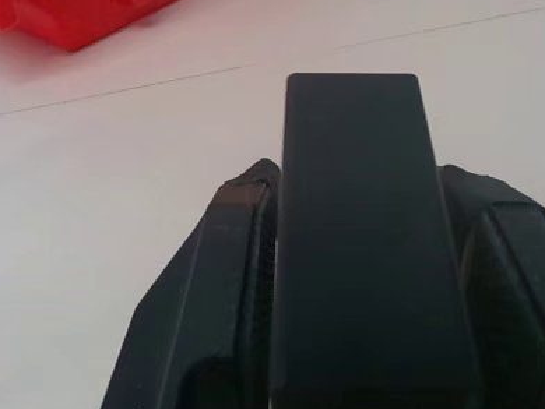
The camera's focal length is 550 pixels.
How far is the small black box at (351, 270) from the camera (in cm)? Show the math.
True span ≈ 2.1 cm
Endpoints: (275, 270), (457, 270)
Apparent span = 457 - 275 = 182 px
Distance = focal length · true span / apparent span = 550 · 2.1 / 182 = 6.3 cm
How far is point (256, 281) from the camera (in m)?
0.07
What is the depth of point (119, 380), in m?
0.06
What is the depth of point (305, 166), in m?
0.08
